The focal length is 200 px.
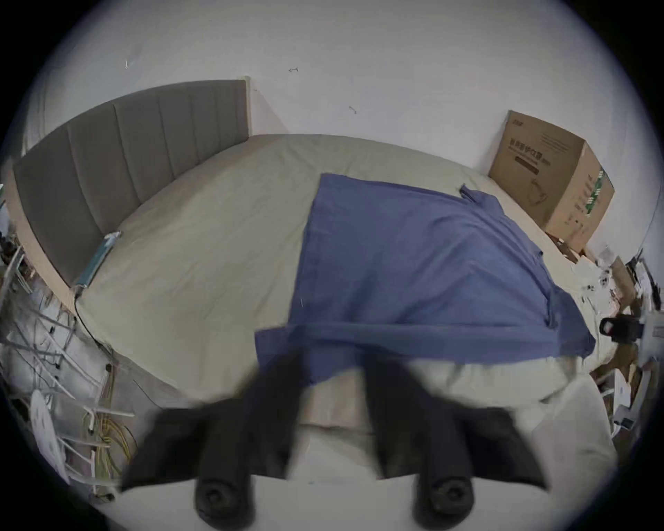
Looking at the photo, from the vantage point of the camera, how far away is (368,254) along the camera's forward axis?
0.926 feet

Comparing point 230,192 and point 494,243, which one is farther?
point 230,192

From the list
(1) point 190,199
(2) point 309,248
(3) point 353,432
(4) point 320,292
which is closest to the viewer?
(3) point 353,432

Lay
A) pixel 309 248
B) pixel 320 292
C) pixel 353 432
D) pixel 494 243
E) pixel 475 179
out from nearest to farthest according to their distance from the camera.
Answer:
pixel 353 432
pixel 320 292
pixel 309 248
pixel 494 243
pixel 475 179

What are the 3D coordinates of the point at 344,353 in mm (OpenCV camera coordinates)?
(11, 77, 165)

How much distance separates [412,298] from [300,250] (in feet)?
0.548

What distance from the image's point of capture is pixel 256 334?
0.188m

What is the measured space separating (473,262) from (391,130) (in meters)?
0.955

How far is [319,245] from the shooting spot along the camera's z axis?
0.944 ft

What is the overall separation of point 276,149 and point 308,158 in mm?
191

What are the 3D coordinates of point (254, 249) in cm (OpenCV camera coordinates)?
(-11.6, -2.5, 27.6)

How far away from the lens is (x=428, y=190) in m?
0.464

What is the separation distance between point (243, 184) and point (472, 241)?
52.9cm

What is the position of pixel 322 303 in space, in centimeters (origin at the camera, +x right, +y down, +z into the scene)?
(-1.2, 4.2, 22.1)

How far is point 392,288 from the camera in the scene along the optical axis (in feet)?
0.789

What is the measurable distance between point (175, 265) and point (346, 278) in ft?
0.852

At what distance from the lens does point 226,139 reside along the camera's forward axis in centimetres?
69.9

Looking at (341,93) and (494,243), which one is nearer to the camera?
(494,243)

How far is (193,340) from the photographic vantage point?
172mm

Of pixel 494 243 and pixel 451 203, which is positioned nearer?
pixel 494 243

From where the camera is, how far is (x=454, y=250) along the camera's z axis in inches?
11.84

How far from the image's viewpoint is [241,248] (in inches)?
10.85

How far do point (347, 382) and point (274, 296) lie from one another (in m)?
0.127
